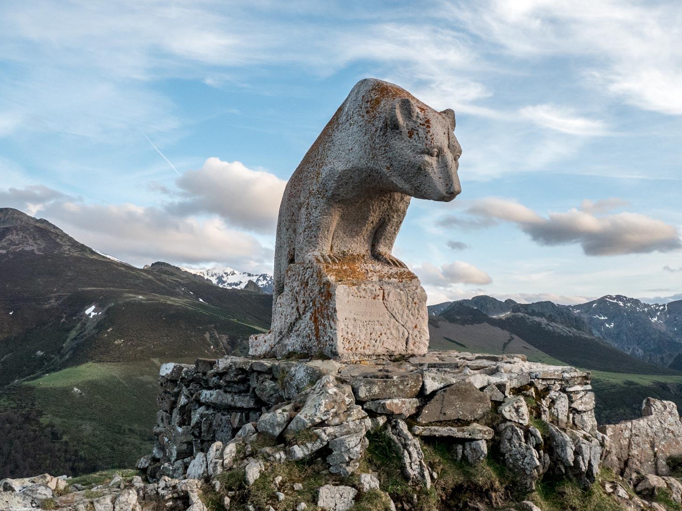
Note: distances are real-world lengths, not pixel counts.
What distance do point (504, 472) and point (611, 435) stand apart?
133 inches

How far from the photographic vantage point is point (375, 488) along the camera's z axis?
657 cm

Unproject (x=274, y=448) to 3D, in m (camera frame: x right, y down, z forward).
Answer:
(-0.83, 2.45, 6.96)

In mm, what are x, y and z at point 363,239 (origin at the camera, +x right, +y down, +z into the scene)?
(508, -345, 11976)

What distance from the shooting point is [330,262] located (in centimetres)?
1094

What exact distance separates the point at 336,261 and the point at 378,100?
127 inches

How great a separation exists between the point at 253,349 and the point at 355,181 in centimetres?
471

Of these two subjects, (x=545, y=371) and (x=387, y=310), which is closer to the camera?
(x=545, y=371)

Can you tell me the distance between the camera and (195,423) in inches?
410

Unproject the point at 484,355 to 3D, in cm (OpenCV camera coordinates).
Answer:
(298, 207, 1114)

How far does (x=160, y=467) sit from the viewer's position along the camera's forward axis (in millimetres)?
10776

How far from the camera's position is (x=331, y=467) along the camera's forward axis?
22.3 feet

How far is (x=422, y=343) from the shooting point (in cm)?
1114

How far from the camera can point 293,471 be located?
6.68m

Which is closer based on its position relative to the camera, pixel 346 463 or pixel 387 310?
pixel 346 463

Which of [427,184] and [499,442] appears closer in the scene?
[499,442]

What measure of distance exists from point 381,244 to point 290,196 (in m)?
2.32

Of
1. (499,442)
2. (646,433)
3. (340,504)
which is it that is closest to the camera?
(340,504)

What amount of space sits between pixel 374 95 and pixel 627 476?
8.22 m

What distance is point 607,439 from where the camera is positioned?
8.89 meters

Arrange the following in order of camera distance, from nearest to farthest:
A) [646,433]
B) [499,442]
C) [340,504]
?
[340,504]
[499,442]
[646,433]

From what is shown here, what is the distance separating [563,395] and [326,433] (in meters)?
4.19

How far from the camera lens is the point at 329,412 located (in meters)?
7.28
